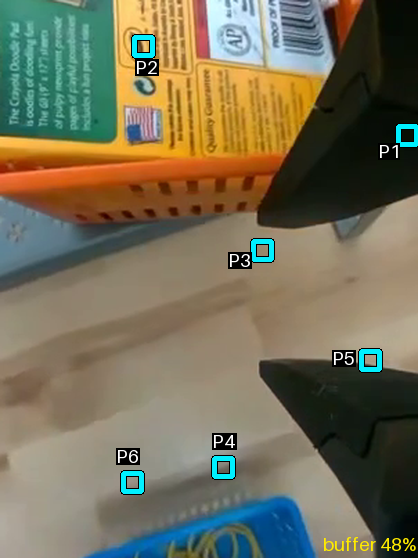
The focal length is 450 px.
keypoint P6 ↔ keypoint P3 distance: 16.6 cm
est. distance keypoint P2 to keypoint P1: 9.4 cm
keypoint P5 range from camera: 27.9 cm
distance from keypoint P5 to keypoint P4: 11.2 cm
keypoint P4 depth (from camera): 26.5 cm
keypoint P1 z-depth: 6.8 cm
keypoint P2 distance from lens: 13.6 cm
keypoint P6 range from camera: 26.4 cm
